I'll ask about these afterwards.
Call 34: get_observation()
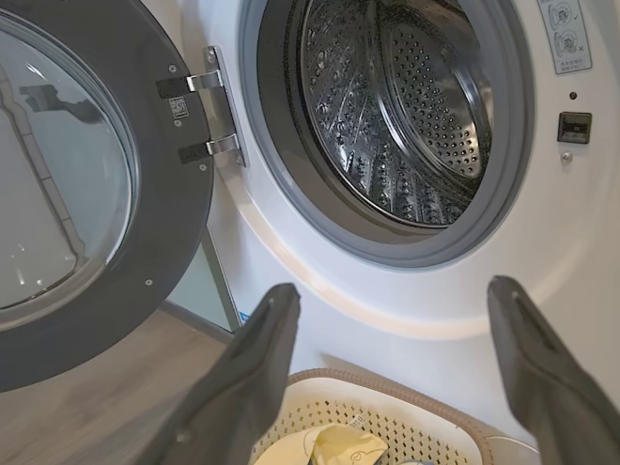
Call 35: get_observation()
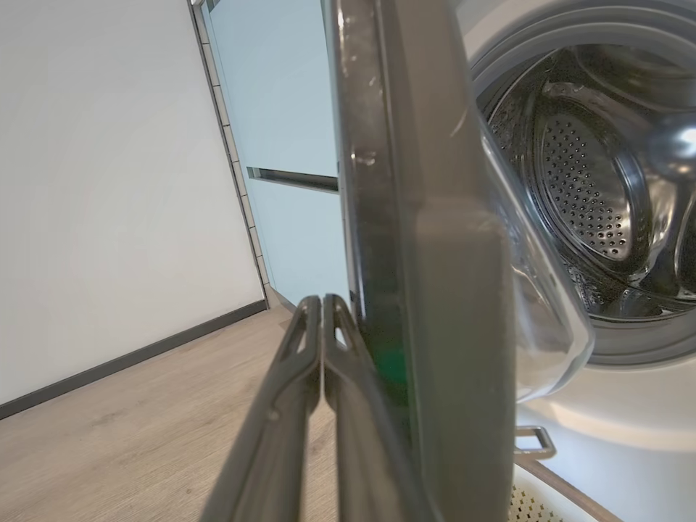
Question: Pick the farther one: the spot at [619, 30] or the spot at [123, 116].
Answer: The spot at [123, 116].

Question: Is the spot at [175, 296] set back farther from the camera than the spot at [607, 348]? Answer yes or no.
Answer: Yes.

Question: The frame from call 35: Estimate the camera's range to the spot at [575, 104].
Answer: 31.9 centimetres.

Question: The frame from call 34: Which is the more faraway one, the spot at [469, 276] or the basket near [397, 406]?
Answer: The basket near [397, 406].

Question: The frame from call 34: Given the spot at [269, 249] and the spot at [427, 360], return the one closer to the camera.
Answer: The spot at [427, 360].

